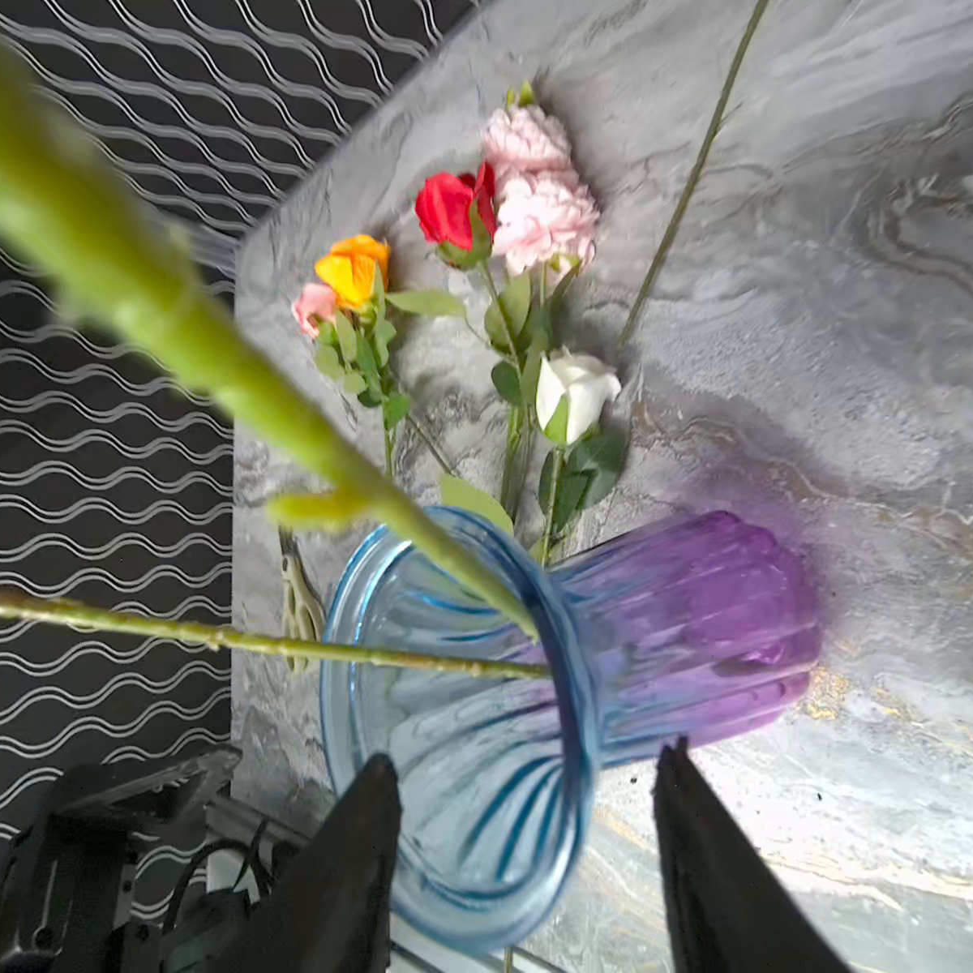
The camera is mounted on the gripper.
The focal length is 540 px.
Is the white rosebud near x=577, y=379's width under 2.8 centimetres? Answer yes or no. No.
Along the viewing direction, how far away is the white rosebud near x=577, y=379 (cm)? 33.8 centimetres.
